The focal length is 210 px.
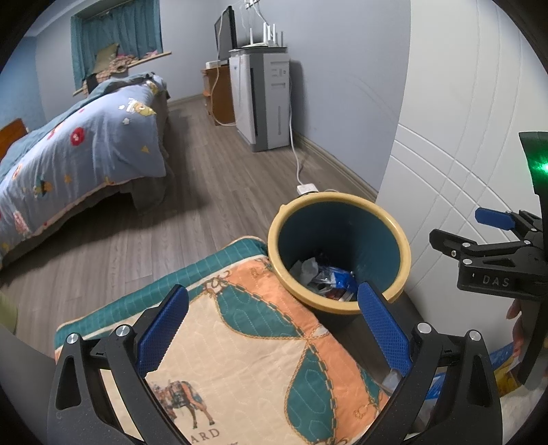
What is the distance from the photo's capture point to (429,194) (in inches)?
14.91

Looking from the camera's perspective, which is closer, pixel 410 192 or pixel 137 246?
pixel 410 192

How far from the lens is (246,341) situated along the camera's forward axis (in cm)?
25.8

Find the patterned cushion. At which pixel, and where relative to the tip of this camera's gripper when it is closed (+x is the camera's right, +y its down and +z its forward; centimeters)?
(239,342), offset (-4.8, 12.7, 12.8)

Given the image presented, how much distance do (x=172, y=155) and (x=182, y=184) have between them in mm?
404

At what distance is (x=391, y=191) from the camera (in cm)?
50.2

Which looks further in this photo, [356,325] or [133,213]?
[133,213]

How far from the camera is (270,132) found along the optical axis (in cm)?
109.2

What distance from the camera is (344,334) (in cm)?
46.7

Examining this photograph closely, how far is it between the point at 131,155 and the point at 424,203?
3.020 ft

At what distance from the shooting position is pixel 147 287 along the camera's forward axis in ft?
0.99

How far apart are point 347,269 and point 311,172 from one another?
0.58 metres

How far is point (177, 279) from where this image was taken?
0.31 meters

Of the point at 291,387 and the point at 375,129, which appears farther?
the point at 375,129

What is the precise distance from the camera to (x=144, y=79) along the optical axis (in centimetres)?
85.5

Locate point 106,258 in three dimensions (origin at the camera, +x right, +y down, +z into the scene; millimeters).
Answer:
(-669, 131, 635)

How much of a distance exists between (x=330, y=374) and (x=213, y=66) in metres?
1.77

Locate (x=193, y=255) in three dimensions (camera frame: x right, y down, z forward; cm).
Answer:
(-26.9, 9.6, 65.7)
